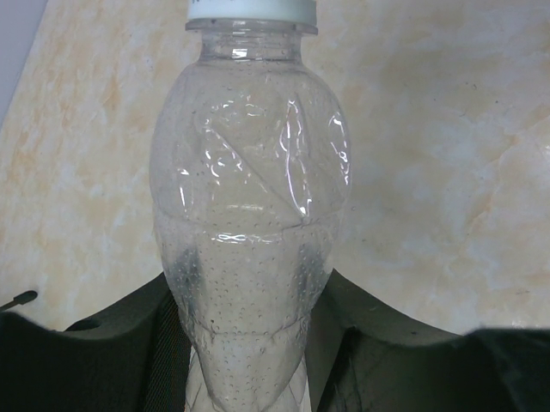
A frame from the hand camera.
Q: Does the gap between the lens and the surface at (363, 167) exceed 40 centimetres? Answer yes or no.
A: no
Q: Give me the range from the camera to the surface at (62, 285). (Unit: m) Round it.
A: Roughly 0.40 metres from the viewpoint.
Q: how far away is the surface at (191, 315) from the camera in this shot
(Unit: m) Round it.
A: About 0.09 metres.
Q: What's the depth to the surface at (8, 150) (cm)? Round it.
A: It's roughly 52 centimetres from the lens.
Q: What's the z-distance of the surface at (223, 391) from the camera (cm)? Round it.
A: Roughly 9 centimetres.
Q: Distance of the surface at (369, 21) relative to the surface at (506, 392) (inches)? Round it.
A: Just about 11 inches.
